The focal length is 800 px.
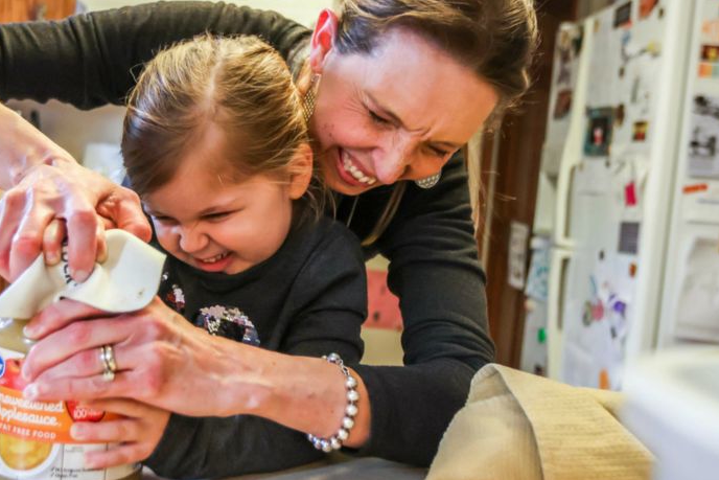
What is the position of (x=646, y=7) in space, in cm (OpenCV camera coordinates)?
(97, -79, 271)

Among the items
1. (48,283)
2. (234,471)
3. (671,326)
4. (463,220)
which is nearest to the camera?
(48,283)

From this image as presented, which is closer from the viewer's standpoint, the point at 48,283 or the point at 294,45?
the point at 48,283

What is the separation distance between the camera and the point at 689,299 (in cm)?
259

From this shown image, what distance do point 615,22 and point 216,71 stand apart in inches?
99.2

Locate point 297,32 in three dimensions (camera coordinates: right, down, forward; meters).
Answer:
(-0.09, -0.31, 1.17)

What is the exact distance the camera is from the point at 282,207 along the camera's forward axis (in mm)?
850

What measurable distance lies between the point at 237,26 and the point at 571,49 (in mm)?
2582

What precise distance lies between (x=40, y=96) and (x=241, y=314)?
0.56 m

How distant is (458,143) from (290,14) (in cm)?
168

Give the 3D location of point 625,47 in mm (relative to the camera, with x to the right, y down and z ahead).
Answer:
(956, -693, 2890)

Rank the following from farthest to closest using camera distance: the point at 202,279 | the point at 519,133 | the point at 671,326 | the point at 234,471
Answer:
the point at 519,133
the point at 671,326
the point at 202,279
the point at 234,471

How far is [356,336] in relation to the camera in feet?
2.75

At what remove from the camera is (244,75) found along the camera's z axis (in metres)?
0.84

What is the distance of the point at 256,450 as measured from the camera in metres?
0.68

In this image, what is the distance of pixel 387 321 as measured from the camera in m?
2.74

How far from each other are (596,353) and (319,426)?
94.6 inches

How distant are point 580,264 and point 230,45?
2.50 meters

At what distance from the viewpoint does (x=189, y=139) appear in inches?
31.0

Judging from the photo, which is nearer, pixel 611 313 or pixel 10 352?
pixel 10 352

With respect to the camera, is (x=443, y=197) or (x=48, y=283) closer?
(x=48, y=283)

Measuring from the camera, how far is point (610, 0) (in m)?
3.71

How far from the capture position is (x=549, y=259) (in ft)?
11.3
